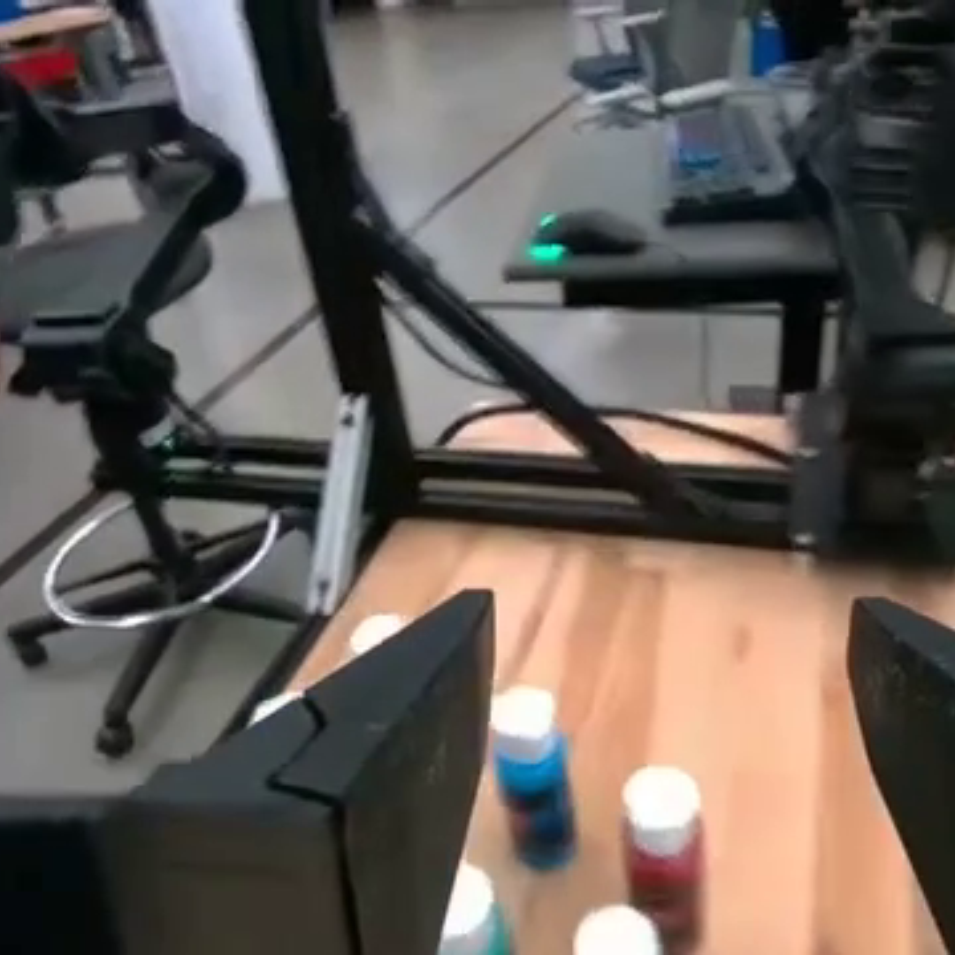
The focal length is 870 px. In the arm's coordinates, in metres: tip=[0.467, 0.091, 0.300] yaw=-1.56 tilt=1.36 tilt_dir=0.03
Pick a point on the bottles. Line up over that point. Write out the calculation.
Bottles: at (529, 757)
Spot straight below the gripper: below the image
Error right in the image ≈ -0.057 m
Error up in the image ≈ 0.172 m
Image right, in the arm's axes = (cos(yaw), sin(yaw)) = (cos(-1.56), sin(-1.56)) = (0.011, -1.000)
Image up, in the arm's axes = (-sin(yaw), cos(yaw)) = (1.000, 0.011)
Move = error right × image right + error up × image up = -0.057 × (0.011, -1.000) + 0.172 × (1.000, 0.011) = (0.171, 0.059) m
Target = tip + move = (0.467, 0.091) + (0.171, 0.059) = (0.638, 0.150) m
Length of the move = √(0.171² + 0.059²) = 0.181 m
Already lined up (within 0.02 m)? 0.181 ≥ 0.02, so no
